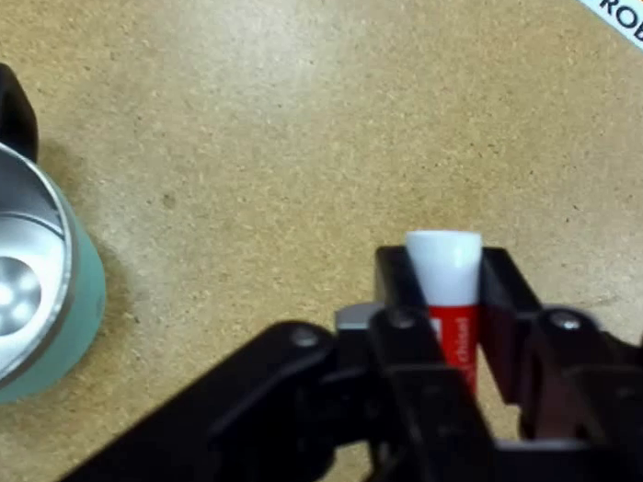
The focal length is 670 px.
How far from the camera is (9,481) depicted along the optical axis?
29.7 cm

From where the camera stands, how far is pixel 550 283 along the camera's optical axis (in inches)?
14.22

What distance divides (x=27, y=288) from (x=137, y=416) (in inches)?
2.98

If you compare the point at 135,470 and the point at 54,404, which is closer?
the point at 135,470

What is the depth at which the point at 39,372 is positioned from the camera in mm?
249

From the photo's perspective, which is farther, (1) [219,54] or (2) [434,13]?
(2) [434,13]

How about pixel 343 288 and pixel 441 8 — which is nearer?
pixel 343 288

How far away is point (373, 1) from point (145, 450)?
33.1cm

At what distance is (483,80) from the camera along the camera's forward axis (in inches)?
14.84

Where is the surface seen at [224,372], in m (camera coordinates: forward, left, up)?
(0.111, 0.016, -0.021)

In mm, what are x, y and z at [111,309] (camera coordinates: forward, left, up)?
(316, 97, -32)

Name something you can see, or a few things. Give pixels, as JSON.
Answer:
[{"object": "cup", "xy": [85, 310]}]

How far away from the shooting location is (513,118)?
37.5cm

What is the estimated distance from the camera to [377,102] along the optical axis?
1.183ft

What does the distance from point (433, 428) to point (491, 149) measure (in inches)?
11.70

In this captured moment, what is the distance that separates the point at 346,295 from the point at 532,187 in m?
0.122

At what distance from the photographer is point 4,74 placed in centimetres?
24.2

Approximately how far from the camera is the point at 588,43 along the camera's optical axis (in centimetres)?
40.5
